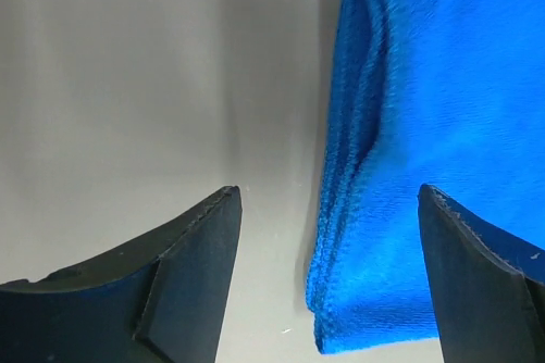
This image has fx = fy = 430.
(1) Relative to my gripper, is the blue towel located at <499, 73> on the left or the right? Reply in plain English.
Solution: With the gripper as reference, the blue towel located at <499, 73> sits to the right.
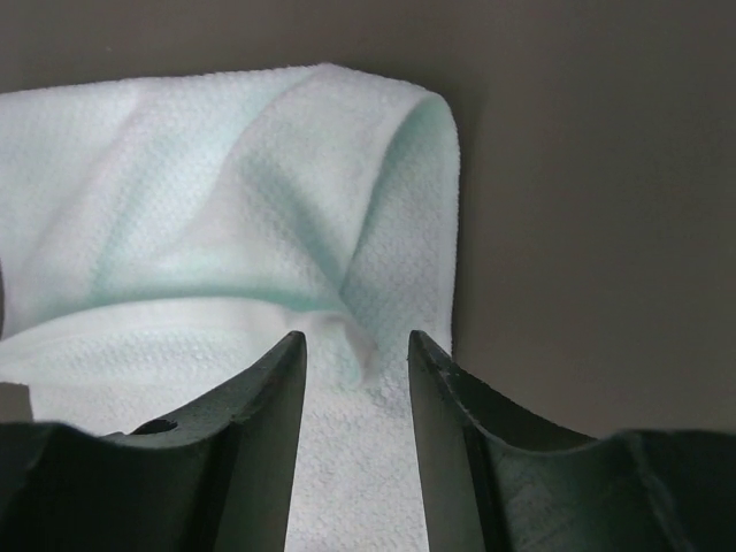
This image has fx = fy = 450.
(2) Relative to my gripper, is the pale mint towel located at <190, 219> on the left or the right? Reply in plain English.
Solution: With the gripper as reference, the pale mint towel located at <190, 219> sits to the left.
